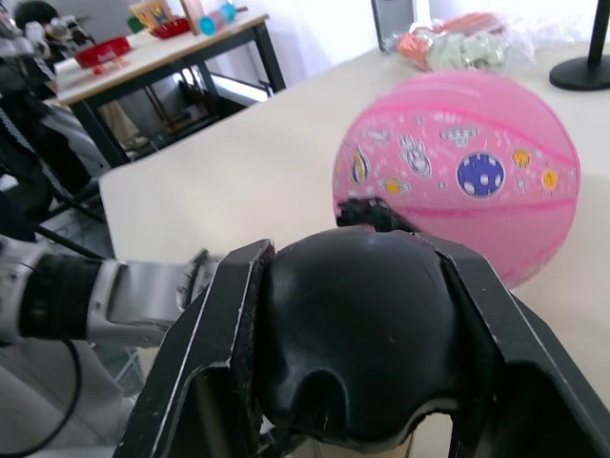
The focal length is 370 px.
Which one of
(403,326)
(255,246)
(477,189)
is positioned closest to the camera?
(403,326)

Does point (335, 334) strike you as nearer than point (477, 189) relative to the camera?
Yes

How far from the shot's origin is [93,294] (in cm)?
25.8

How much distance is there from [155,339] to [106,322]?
39 millimetres

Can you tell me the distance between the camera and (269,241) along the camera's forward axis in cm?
8.6

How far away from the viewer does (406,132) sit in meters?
0.233

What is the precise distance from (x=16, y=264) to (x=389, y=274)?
277mm

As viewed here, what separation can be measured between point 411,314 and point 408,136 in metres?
0.189

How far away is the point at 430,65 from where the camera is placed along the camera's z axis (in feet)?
2.129

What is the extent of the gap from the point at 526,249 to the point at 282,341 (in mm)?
218

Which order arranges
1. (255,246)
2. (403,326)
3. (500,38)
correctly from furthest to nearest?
(500,38)
(255,246)
(403,326)

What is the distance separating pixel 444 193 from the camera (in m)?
0.218

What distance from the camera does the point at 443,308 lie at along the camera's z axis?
0.064m

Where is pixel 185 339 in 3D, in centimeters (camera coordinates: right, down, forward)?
(-2.0, 1.9, 6.1)

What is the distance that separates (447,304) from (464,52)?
0.654 metres

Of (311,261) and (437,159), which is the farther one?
(437,159)

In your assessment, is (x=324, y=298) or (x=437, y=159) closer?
(x=324, y=298)

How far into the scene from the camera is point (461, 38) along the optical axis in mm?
619

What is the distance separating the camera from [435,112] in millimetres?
231

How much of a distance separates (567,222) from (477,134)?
87 millimetres

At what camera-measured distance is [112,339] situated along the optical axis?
0.893ft

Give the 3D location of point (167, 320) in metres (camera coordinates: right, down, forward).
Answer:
(-0.102, 0.068, 0.269)

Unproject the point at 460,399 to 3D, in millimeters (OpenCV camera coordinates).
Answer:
(26, 29, 61)
